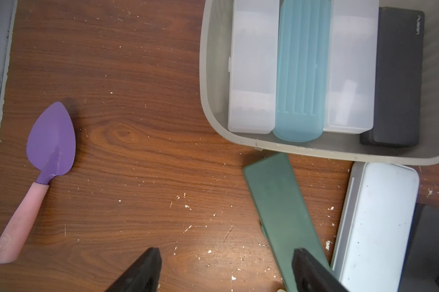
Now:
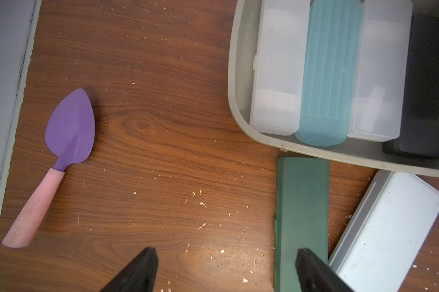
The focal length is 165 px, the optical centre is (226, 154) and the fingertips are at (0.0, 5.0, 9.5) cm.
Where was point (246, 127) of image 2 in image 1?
[220, 129]
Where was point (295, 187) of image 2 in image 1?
[264, 187]
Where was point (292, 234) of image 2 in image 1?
[276, 230]
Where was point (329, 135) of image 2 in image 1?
[305, 130]
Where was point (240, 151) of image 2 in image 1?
[221, 152]
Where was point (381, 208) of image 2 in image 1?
[364, 203]
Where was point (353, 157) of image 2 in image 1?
[326, 151]
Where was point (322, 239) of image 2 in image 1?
[310, 233]
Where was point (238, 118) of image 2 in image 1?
[212, 121]
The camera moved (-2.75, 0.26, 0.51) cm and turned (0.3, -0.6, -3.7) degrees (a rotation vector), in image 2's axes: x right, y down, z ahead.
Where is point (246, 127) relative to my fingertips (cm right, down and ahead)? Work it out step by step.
In image 1: (220, 129)
Lens distortion: small
Without the rotation = (220, 129) rotated by (-0.3, 0.6, 3.7) degrees = (223, 130)
Shift in x = 223 - 246 = -23 px
Pixels from centre = 223 - 226 = -3 px
Depth = (focal length * move right - pixels from centre * move ahead) / shift = (165 * (-2.75) - (-3) * 0.51) / (-23) = (-453.75 - (-1.53)) / (-23) = -452.22 / (-23) = 19.7 cm
Right of the camera ~ 2.4 cm
Down from the camera ~ -3.0 cm
From the fingertips = (right, down, depth) - fingertips = (2.4, -3.0, 19.7) - (0.0, 5.0, 9.5) = (2.4, -8.0, 10.2) cm
Between the fingers? no
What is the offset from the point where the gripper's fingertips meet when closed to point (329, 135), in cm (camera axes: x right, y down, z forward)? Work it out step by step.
In image 1: (305, 130)
Lens distortion: small
Without the rotation = (305, 130) rotated by (-0.3, 0.6, 3.7) degrees = (308, 136)
Shift in x = 308 - 329 = -21 px
Pixels from centre = 308 - 226 = 82 px
Depth = (focal length * move right - pixels from centre * move ahead) / shift = (165 * (-2.75) - 82 * 0.51) / (-21) = (-453.75 - 41.82) / (-21) = -495.57 / (-21) = 23.6 cm
Right of the camera = (x - centre x) * depth / focal length = (329 - 226) * 23.6 / 165 = 14.7 cm
Down from the camera = (y - centre y) * depth / focal length = (135 - 154) * 23.6 / 165 = -2.7 cm
From the fingertips = (right, down, depth) - fingertips = (14.7, -2.7, 23.6) - (0.0, 5.0, 9.5) = (14.7, -7.7, 14.1) cm
Between the fingers? no
